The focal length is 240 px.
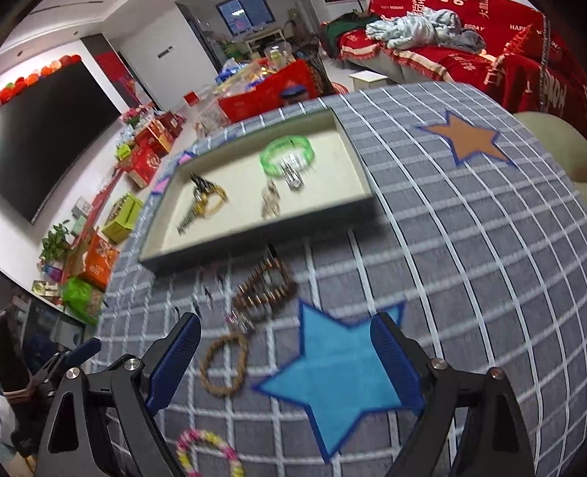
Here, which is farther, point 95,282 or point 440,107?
point 95,282

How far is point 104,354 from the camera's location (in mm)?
228

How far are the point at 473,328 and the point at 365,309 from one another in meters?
0.093

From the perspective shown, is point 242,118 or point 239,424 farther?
point 242,118

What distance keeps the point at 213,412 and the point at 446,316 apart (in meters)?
0.209

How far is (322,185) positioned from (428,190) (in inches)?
4.72

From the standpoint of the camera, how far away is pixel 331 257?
21.0 cm

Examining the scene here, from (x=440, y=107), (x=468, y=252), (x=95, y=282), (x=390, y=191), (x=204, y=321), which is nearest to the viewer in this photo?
(x=468, y=252)

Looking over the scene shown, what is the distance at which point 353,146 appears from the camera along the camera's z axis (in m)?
0.240

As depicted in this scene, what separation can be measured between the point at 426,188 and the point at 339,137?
0.153m

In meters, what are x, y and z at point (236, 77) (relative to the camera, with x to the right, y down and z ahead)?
(-0.253, -0.749, 0.874)

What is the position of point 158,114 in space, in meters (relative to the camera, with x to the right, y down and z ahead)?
(-1.798, -1.718, 2.476)

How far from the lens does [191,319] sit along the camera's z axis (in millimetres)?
97

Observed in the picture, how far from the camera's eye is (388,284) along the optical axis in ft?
0.582

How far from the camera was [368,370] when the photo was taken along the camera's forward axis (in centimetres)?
14.4

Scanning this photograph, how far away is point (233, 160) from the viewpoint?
368mm

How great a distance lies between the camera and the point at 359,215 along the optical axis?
210mm

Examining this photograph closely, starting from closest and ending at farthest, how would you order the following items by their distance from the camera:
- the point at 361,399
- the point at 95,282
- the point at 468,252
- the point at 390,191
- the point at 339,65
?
the point at 361,399 → the point at 468,252 → the point at 390,191 → the point at 95,282 → the point at 339,65

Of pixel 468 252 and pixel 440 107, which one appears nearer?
pixel 468 252

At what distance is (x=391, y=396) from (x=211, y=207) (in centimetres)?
30.3

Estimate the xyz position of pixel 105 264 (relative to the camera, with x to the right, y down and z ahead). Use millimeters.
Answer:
(-1279, 154, 1215)

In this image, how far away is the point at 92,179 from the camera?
64.51 inches

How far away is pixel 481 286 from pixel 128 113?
351.5 centimetres
